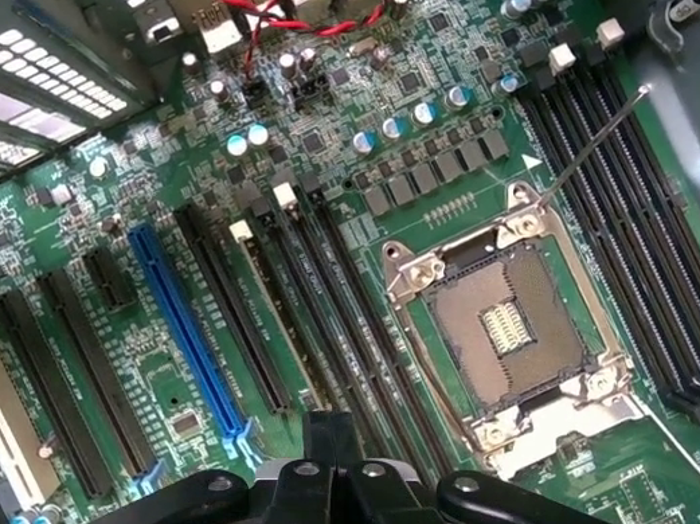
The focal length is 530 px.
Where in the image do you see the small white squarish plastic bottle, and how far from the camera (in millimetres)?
I can't see the small white squarish plastic bottle here.
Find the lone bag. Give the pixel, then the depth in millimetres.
I can't spot any lone bag.
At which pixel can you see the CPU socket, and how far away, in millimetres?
(x=512, y=339), 214 millimeters
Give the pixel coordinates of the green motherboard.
(x=395, y=59)
